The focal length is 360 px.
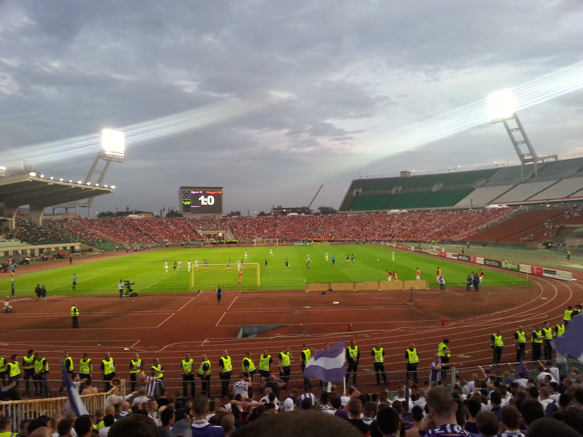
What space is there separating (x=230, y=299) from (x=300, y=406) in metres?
21.9

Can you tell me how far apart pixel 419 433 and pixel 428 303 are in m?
23.0

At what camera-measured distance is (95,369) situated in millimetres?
15633

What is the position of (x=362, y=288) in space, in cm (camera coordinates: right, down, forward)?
(611, 603, 3094)

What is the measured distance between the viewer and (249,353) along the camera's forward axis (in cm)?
1563

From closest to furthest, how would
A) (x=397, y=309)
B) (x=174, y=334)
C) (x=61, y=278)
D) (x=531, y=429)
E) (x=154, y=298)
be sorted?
1. (x=531, y=429)
2. (x=174, y=334)
3. (x=397, y=309)
4. (x=154, y=298)
5. (x=61, y=278)

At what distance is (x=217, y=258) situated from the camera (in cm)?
5638

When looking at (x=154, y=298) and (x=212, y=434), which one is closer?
(x=212, y=434)

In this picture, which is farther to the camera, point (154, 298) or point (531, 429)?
point (154, 298)

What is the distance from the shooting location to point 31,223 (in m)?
69.8

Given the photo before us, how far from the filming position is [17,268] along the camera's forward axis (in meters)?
49.1

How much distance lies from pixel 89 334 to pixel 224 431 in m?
18.9

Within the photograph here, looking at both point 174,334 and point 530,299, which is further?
point 530,299

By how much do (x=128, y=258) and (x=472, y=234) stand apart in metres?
64.6

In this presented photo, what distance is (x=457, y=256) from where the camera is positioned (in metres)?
50.0

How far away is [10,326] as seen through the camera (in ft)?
72.0

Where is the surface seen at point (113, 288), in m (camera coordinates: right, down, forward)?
(-16.47, 6.51, 33.38)

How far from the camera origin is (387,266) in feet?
146

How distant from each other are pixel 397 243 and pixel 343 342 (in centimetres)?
7021

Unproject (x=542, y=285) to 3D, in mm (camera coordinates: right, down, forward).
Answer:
(22157, 5940, 31828)

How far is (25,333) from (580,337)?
84.0ft

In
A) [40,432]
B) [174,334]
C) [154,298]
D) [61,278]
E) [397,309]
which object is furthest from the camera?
[61,278]

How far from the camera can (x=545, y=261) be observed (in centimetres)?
4534
